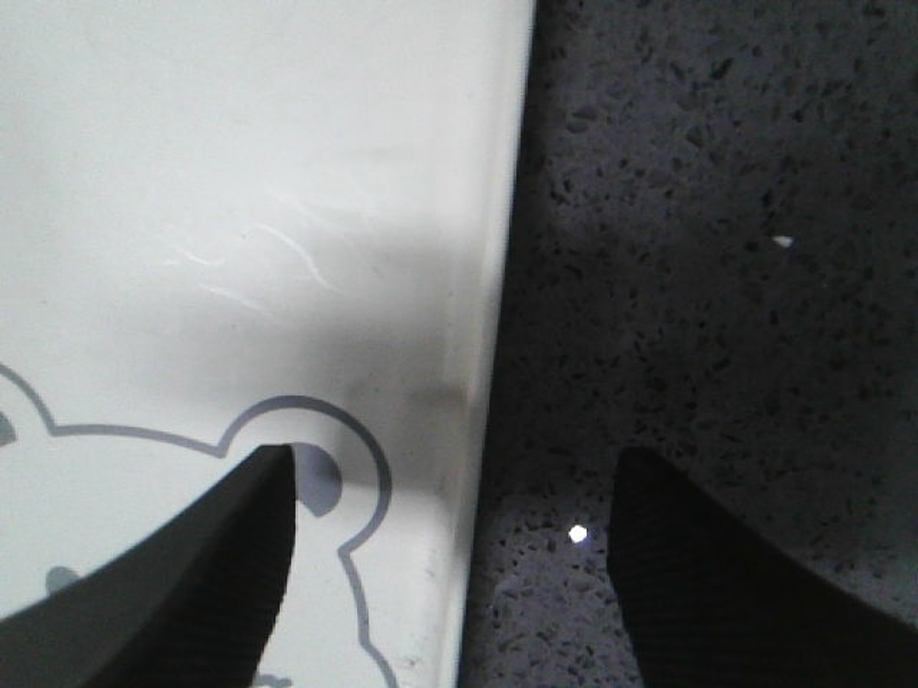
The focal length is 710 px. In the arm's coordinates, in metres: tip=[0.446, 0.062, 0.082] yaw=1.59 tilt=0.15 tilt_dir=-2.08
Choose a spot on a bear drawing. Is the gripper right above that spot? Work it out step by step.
Bear drawing: at (357, 473)
Going straight down, the gripper lands at: (454, 493)
Gap right in the image ≈ -0.021 m
Gap up in the image ≈ -0.007 m (as if seen from straight overhead; perspective puts the point's pixel above the landing spot)
Image right, in the arm's axes = (cos(yaw), sin(yaw)) = (cos(1.59), sin(1.59)) = (-0.019, 1.000)
Image up, in the arm's axes = (-sin(yaw), cos(yaw)) = (-1.000, -0.019)
Move = gap right * image right + gap up * image up = -0.021 * (-0.019, 1.000) + (-0.007) * (-1.000, -0.019) = (0.007, -0.021) m
Target = tip + move = (0.446, 0.062) + (0.007, -0.021) = (0.453, 0.041) m
Length of the move = sqrt(0.007^2 + (-0.021)^2) = 0.022 m
Lined up (within 0.02 m)? 0.022 >= 0.02, so no
